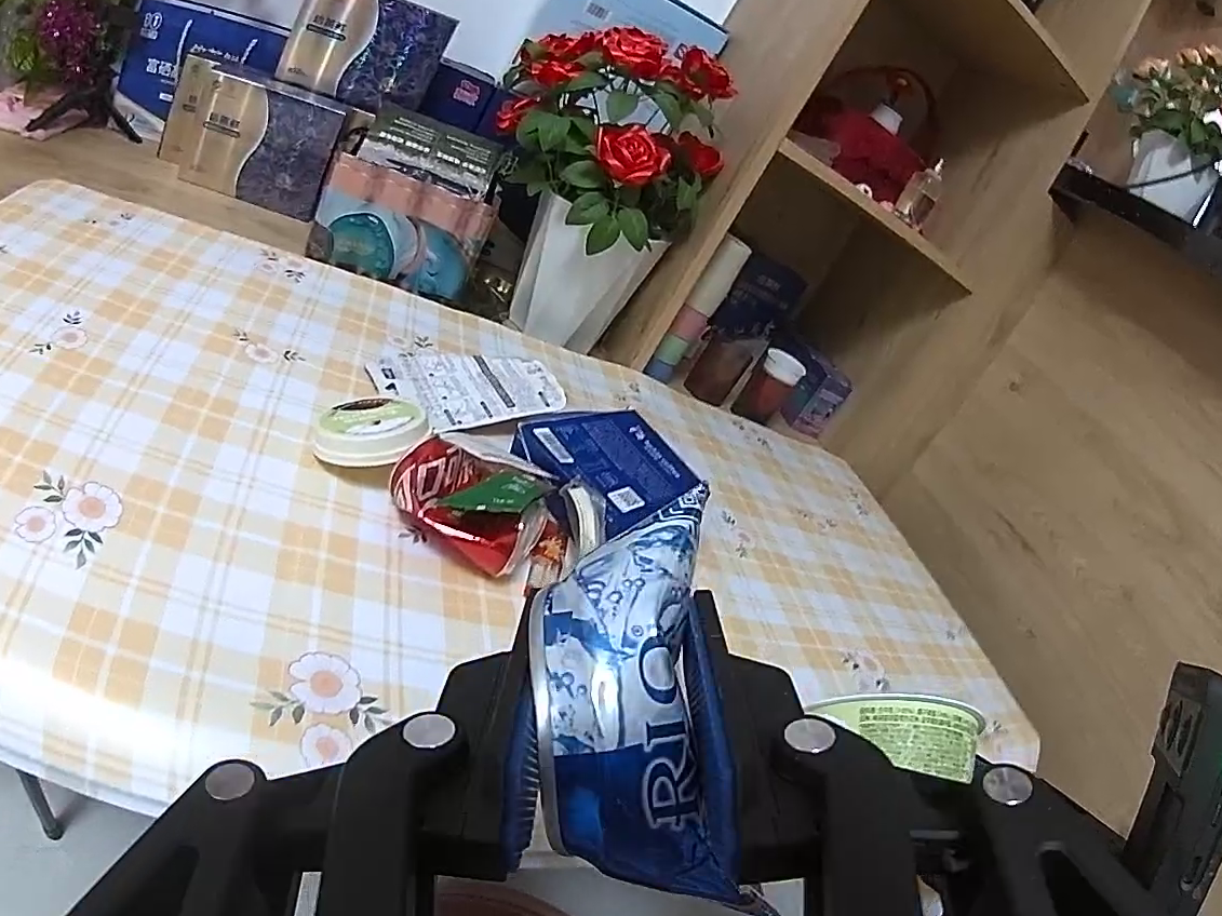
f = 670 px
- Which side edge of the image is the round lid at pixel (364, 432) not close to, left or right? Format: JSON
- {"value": "right"}
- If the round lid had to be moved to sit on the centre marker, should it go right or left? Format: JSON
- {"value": "right"}
